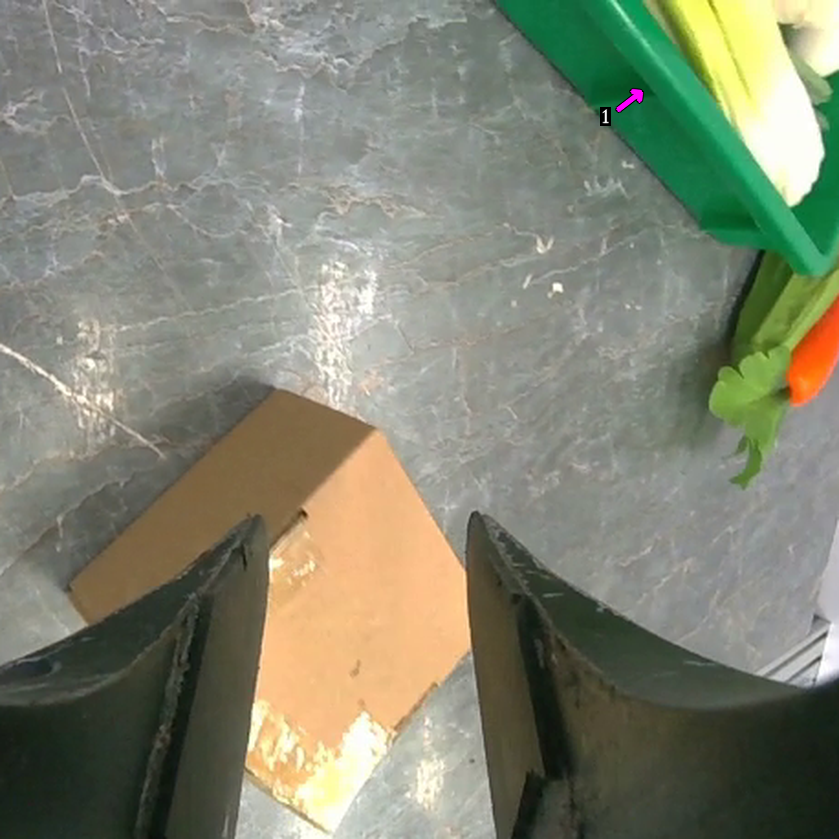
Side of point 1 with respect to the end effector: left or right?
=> right
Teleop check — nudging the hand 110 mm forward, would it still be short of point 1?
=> yes
